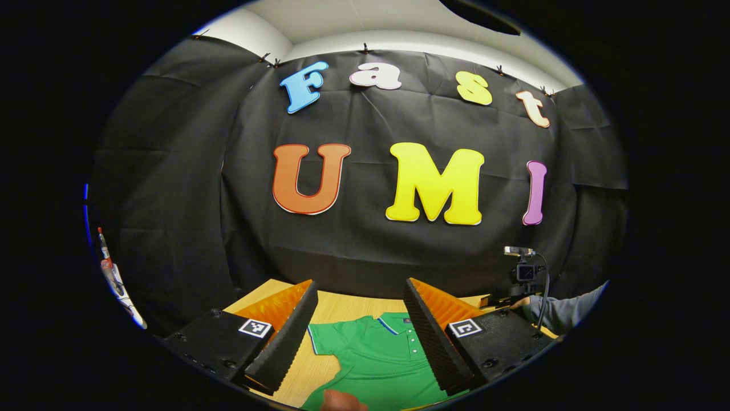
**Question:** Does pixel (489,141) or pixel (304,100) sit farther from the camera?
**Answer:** Pixel (304,100).

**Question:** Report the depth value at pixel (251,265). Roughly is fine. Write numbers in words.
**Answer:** Sixty-nine centimetres.

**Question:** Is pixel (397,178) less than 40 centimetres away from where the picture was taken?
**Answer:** No.

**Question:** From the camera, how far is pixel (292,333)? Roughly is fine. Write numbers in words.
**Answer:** Eight centimetres.

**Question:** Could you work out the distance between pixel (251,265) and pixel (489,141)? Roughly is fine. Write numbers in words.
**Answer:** One hundred twenty-one centimetres.

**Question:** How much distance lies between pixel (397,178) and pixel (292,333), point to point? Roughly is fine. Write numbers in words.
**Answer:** Fifty-nine centimetres.

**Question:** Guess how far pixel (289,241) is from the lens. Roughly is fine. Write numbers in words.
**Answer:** Sixty-six centimetres.

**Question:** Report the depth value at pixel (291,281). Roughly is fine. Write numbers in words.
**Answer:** Sixty-seven centimetres.

